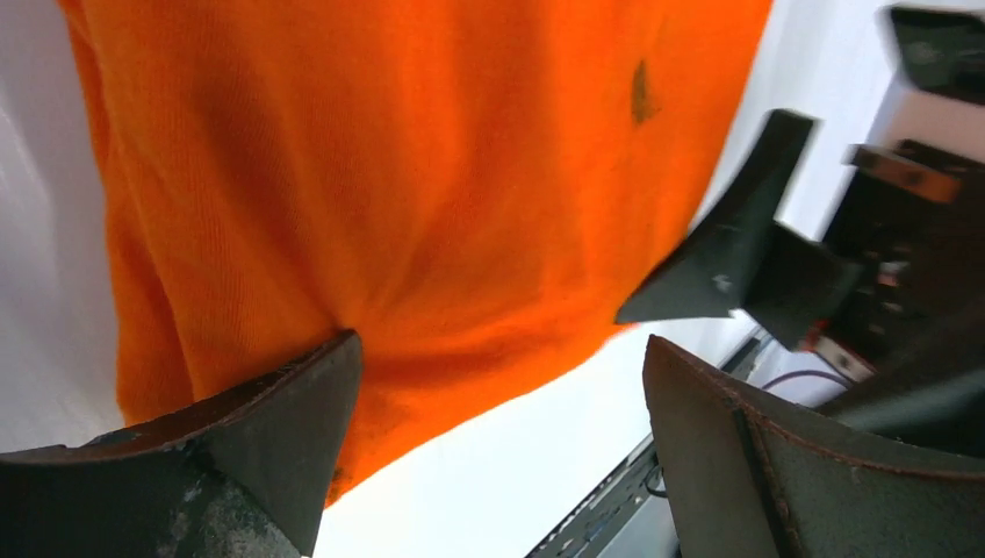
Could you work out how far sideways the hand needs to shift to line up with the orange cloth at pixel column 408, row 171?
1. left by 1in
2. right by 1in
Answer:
1. left by 1in
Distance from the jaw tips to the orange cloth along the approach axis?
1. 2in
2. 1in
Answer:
2. 1in
